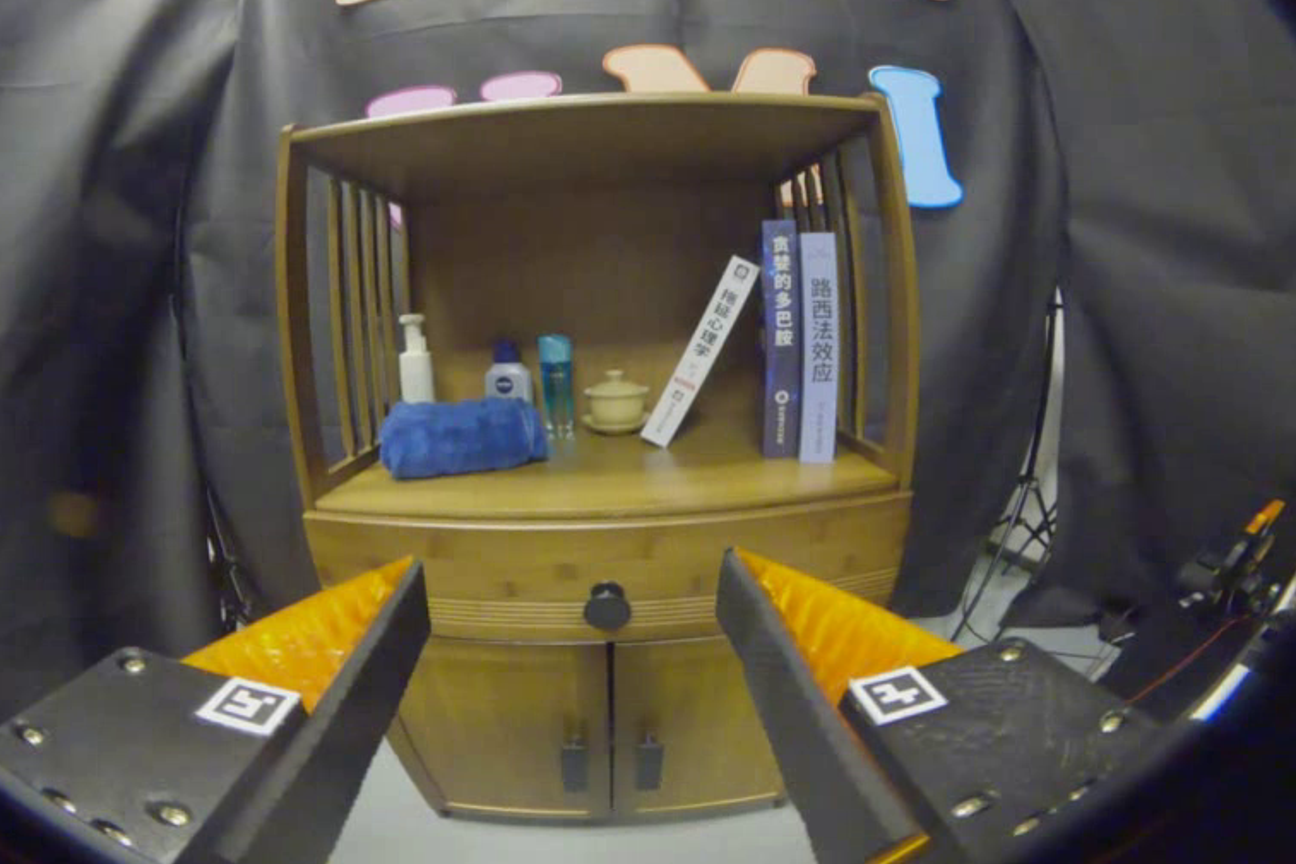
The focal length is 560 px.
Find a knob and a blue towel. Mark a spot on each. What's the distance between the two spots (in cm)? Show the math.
Knob: pixel (605, 601), depth ≈ 41.0 cm
Blue towel: pixel (445, 438), depth ≈ 54.4 cm
Offset across the image ≈ 20.1 cm
Depth offset = 54.4 − 41.0 = 13.4 cm
Total distance = √(offset across the image² + depth offset²) = √(20.1² + 13.4²) = 24.2 cm
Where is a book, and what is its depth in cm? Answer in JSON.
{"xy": [735, 284], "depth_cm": 59.0}
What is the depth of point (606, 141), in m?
0.531
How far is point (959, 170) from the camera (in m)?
0.804
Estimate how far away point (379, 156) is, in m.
0.511
